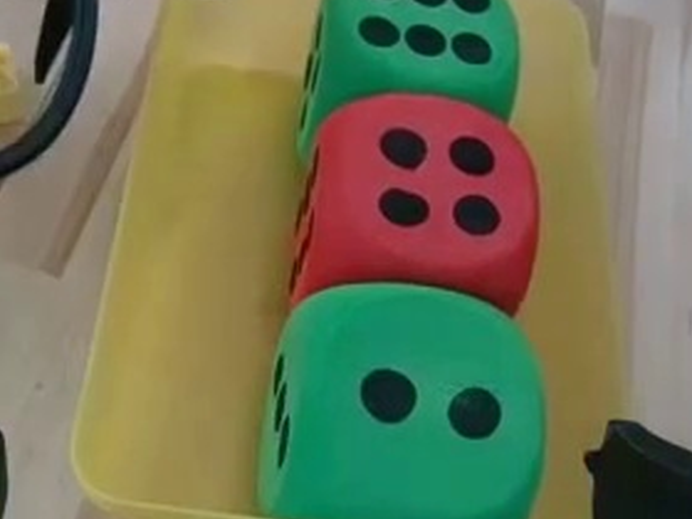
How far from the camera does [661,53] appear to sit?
48.5cm

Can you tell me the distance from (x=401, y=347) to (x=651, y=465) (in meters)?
0.160

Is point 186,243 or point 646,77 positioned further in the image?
point 646,77

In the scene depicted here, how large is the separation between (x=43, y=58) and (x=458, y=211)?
0.186 metres

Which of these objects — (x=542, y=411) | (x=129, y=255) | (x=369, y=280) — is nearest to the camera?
(x=542, y=411)

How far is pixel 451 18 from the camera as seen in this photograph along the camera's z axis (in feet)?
1.129

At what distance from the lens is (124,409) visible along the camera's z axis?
31.1cm

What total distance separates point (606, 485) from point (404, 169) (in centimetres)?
20.1

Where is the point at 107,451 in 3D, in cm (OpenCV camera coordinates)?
(-9.4, 7.5, 30.1)

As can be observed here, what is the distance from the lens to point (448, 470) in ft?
0.792

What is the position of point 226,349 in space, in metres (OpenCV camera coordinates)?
(-0.051, 0.038, 0.334)

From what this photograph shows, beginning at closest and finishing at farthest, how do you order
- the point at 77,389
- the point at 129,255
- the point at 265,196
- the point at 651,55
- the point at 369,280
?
the point at 369,280, the point at 77,389, the point at 129,255, the point at 265,196, the point at 651,55

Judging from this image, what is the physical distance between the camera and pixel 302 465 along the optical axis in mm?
240

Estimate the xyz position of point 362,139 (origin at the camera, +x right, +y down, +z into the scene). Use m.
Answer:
(0.004, -0.043, 0.300)

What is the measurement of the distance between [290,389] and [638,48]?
32.6 cm

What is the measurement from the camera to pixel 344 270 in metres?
0.283

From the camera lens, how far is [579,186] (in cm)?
33.9

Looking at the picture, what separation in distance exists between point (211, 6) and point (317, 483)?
248mm

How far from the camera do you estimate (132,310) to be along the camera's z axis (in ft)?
1.096

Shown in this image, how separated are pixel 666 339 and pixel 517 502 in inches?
6.76

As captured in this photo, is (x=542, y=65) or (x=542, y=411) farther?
(x=542, y=65)

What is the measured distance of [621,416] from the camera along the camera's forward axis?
27.9 cm

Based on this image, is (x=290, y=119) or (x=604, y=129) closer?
(x=290, y=119)
